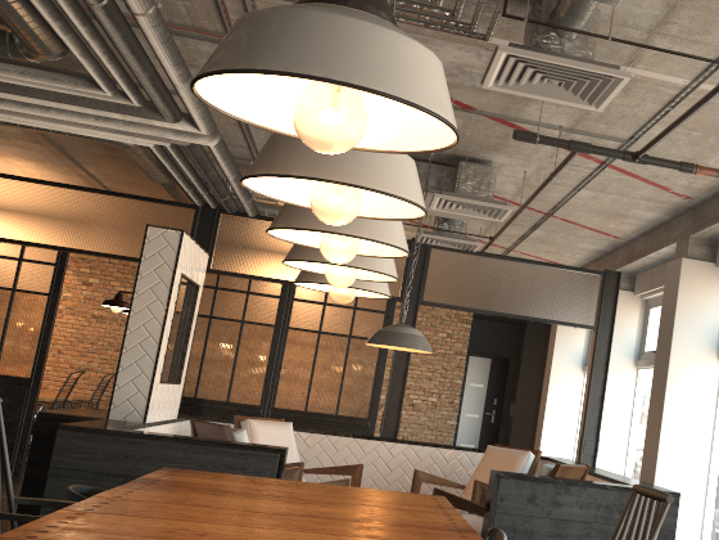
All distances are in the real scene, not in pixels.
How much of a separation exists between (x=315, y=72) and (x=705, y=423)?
313 inches

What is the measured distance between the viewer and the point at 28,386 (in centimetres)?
1166

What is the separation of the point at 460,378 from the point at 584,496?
9018 millimetres

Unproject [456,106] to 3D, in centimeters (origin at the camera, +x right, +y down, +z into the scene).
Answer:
(63, -107, 706)

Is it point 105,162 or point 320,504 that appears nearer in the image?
point 320,504

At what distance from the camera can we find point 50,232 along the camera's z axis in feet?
35.4

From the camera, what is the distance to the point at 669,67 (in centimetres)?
548

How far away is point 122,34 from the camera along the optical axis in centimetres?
557

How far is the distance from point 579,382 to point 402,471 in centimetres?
511

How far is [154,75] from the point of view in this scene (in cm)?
633

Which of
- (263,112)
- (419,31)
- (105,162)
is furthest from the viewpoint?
(105,162)

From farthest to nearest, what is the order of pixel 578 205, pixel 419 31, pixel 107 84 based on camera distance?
pixel 578 205 → pixel 107 84 → pixel 419 31

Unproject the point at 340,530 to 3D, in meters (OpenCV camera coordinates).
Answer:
(-0.04, 0.76, 3.24)

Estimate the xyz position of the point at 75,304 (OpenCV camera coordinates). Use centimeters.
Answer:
(-353, 44, 1550)

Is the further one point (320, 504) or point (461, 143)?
point (461, 143)

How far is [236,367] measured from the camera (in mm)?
11705

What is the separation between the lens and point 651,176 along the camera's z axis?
313 inches

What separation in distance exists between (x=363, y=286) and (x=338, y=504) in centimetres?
78

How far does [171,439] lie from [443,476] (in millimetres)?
3914

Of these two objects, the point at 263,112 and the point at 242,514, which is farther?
the point at 242,514

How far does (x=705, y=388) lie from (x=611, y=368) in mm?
2806

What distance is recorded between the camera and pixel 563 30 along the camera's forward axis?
4698 millimetres

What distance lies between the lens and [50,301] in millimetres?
11748
